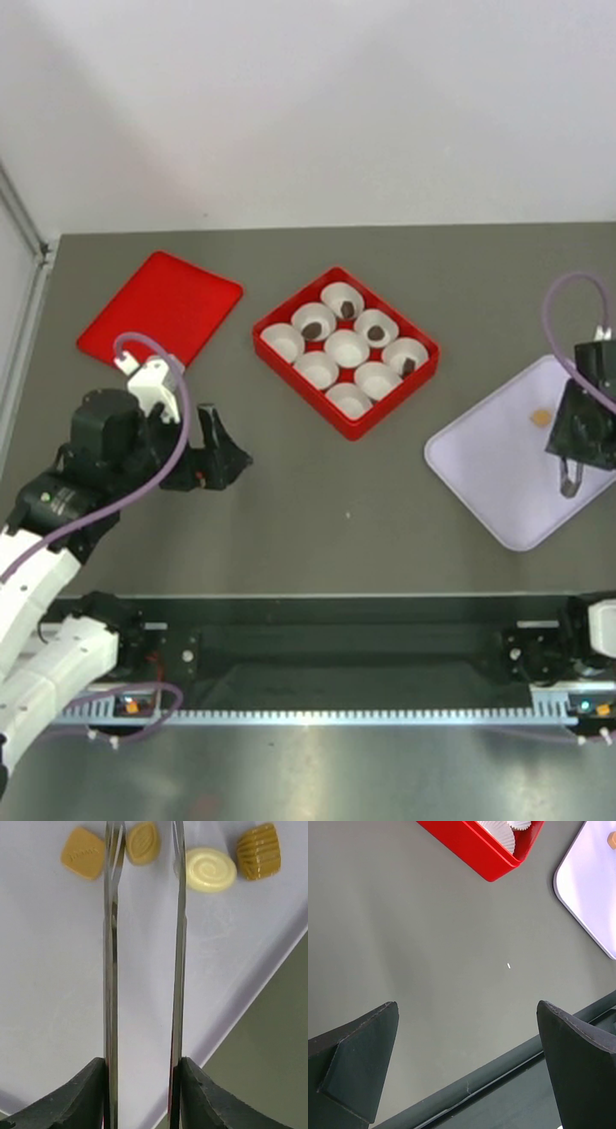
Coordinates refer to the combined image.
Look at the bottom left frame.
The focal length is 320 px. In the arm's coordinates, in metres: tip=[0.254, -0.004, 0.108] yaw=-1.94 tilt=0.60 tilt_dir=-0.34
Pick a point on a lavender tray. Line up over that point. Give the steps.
Lavender tray: at (11, 984)
Where the gripper would land: (146, 1013)
Offset right in the image ≈ -0.097 m
Offset up in the image ≈ 0.021 m
Image right, in the arm's axes = (cos(yaw), sin(yaw)) = (cos(-1.94), sin(-1.94)) = (-0.361, -0.933)
Image up, in the arm's axes = (-sin(yaw), cos(yaw)) = (0.933, -0.361)
Move = offset right × image right + offset up × image up = -0.097 × (-0.361, -0.933) + 0.021 × (0.933, -0.361) = (0.055, 0.083) m
New position = tip + move = (0.254, -0.004) + (0.055, 0.083) = (0.309, 0.079) m
Length of the move = √(0.055² + 0.083²) = 0.100 m
Already lined up (within 0.02 m)? 0.100 ≥ 0.02, so no
